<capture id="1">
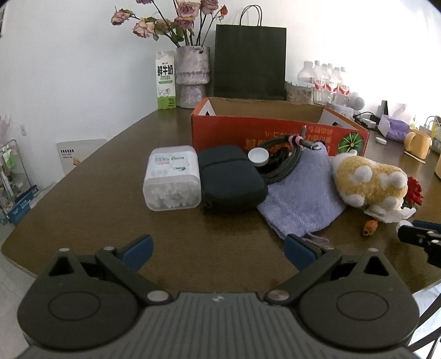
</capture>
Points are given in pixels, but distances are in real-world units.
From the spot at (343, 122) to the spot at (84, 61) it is 43.8 inches.
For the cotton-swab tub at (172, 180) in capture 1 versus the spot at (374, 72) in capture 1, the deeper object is the spot at (374, 72) in capture 1.
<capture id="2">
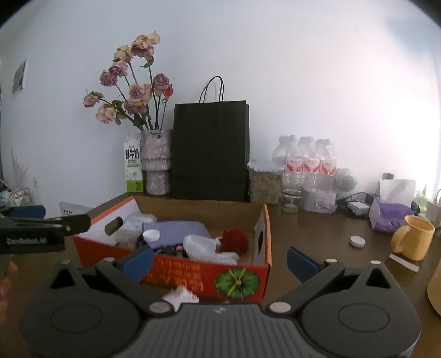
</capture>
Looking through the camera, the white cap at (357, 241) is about 15.5 inches away.
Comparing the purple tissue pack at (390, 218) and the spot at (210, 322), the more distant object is the purple tissue pack at (390, 218).
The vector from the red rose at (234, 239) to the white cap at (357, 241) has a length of 11.5 inches.
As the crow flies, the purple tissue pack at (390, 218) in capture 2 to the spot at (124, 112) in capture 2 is 37.7 inches.
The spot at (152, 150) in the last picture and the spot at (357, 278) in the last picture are 28.3 inches apart.
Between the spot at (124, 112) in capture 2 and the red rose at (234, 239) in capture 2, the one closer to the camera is the red rose at (234, 239) in capture 2.
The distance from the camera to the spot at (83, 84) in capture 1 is 31.0 inches.
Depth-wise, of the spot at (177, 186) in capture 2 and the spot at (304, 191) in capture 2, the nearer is the spot at (304, 191) in capture 2.
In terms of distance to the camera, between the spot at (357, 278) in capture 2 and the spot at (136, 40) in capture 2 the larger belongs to the spot at (136, 40) in capture 2.
